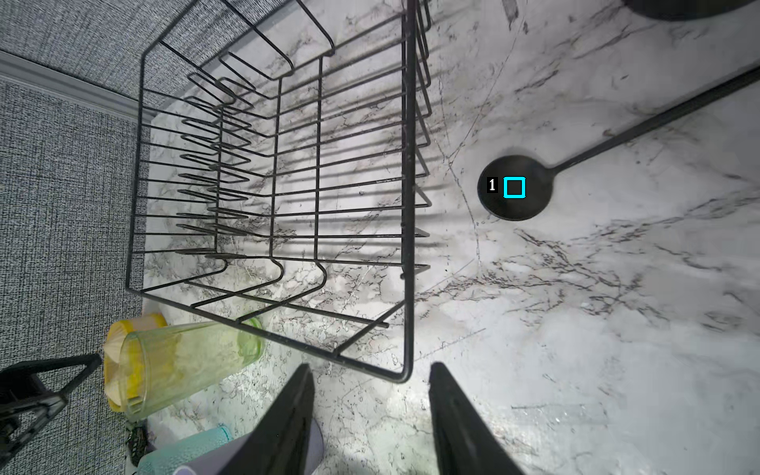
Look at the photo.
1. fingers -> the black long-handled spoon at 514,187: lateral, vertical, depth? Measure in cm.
Looks like 11.0 cm right, 2.4 cm up and 13.6 cm forward.
